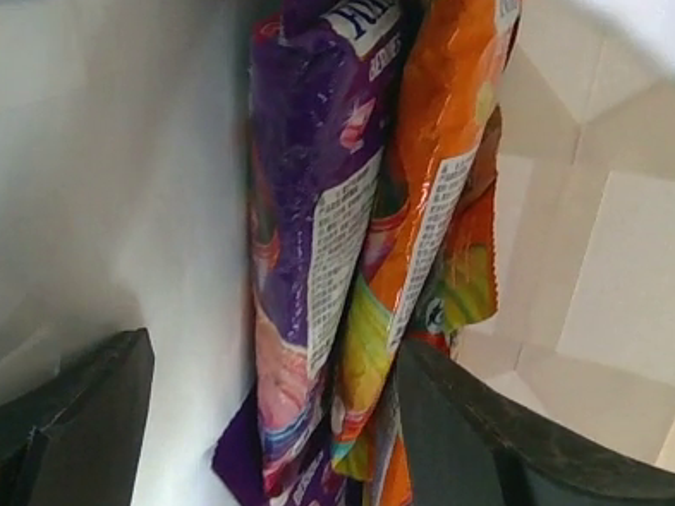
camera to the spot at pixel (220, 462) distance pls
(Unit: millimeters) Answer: ~196 mm
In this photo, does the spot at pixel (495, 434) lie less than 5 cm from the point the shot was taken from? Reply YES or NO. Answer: NO
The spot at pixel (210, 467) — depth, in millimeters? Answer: ~197 mm
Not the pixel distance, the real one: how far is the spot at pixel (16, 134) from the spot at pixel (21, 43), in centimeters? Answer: ~1.3 cm
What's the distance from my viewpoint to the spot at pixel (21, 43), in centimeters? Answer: ~9.6 cm
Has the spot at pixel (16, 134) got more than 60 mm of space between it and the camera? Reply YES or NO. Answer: YES
